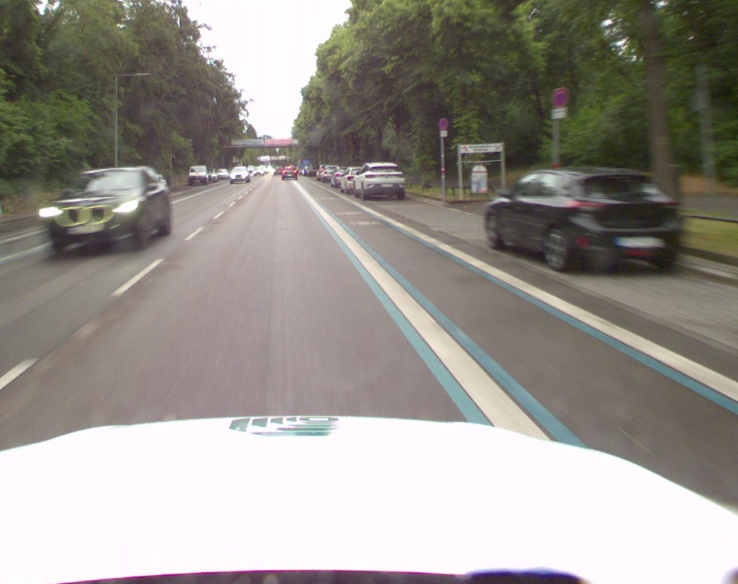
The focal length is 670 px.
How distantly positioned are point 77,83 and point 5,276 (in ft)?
103

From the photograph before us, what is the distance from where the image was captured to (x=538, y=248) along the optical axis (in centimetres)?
1074

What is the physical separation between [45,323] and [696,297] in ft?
23.1

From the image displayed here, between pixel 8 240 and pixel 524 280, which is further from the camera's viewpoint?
pixel 8 240

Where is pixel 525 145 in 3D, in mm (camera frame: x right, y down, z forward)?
(8607, -8252, 38787)

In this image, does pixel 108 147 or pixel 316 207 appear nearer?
pixel 316 207

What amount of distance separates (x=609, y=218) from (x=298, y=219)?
11.1 metres

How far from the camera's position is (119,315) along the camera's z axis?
22.3ft

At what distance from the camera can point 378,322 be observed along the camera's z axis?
6805mm

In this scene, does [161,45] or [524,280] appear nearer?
[524,280]

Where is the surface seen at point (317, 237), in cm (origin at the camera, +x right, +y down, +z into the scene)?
(-116, -113, 1407)

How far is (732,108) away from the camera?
85.1 feet

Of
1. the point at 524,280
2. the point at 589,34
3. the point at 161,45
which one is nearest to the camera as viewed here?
the point at 524,280

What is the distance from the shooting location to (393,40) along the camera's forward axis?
24.7 meters

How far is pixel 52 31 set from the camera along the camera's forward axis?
35.1 metres

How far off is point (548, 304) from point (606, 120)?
22226mm

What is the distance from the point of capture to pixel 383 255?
11.4 meters

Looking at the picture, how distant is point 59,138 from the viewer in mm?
31559

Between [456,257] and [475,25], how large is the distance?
14722 mm

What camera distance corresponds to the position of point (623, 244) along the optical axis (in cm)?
940

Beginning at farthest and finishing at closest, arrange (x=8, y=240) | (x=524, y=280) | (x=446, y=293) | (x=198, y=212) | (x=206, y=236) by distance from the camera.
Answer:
(x=198, y=212)
(x=8, y=240)
(x=206, y=236)
(x=524, y=280)
(x=446, y=293)

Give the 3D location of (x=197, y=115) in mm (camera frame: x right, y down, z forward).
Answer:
(-15532, -15279, 56781)

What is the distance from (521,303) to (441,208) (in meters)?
15.8
